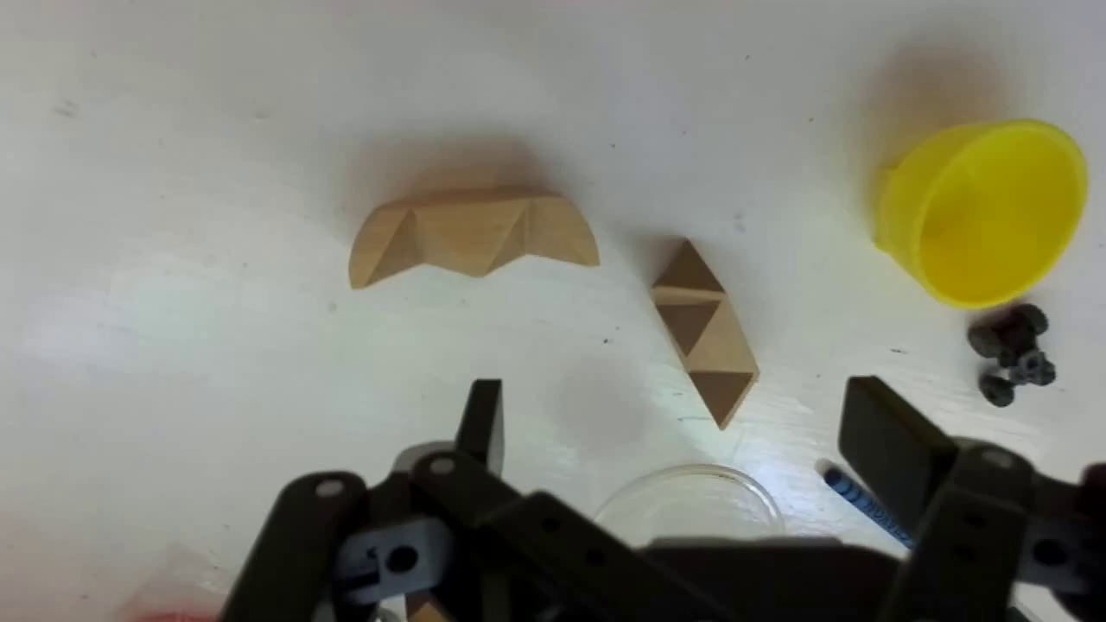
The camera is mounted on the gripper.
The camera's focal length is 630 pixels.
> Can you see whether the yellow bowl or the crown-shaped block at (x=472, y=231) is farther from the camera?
yellow bowl
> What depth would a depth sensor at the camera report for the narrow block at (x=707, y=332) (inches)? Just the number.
7.9
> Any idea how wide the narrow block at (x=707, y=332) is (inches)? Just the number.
0.8
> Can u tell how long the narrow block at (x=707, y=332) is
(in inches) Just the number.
2.2
